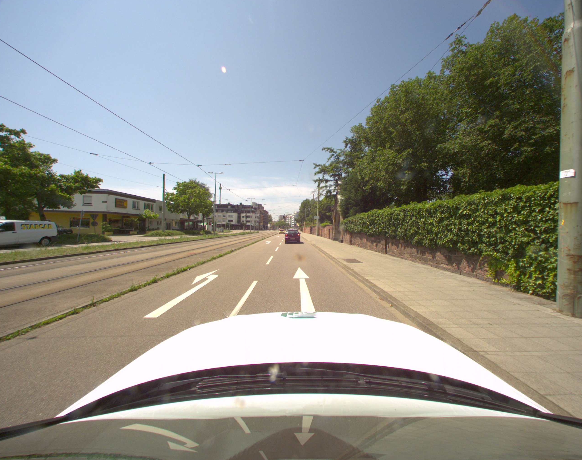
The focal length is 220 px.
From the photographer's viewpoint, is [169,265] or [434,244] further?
[169,265]

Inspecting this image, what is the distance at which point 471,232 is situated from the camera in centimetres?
587

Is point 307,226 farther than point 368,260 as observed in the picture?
Yes

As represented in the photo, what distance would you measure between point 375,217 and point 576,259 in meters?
8.97

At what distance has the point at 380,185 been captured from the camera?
14697mm

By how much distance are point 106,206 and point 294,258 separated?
1466 inches

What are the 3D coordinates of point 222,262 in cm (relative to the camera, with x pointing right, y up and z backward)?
(-317, -148, -1034)

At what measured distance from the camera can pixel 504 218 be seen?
16.1 ft

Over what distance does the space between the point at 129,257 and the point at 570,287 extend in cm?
1489

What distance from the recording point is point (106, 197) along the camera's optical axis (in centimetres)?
3457

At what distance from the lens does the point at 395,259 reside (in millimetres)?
9794

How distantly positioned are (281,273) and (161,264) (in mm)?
5445

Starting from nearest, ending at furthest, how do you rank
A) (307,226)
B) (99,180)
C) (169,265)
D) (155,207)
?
(169,265) < (99,180) < (155,207) < (307,226)

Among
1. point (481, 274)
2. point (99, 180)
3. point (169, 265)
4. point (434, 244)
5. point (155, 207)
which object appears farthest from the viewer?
point (155, 207)

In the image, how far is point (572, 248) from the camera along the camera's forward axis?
11.3 ft

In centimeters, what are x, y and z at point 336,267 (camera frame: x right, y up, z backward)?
(178, -142, -841)

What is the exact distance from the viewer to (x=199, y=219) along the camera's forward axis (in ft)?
226

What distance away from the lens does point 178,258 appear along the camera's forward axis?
11248 mm

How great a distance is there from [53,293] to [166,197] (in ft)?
147

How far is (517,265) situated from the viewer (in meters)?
4.85

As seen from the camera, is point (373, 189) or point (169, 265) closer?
point (169, 265)

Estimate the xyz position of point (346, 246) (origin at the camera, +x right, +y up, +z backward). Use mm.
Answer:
(4318, -1252, -17010)

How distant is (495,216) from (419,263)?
3.64 meters
